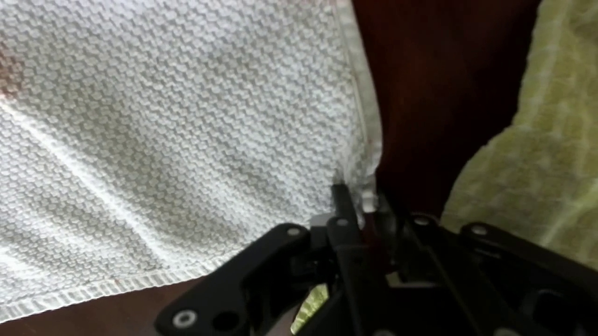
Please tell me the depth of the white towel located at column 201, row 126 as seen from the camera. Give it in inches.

6.4in

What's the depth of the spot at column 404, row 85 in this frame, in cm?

15.1cm

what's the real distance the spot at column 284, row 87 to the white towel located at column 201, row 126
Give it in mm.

44mm

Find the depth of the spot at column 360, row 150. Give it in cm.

15.7cm

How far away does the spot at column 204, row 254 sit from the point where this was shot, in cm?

19.5cm

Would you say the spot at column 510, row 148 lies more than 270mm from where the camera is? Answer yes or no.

no

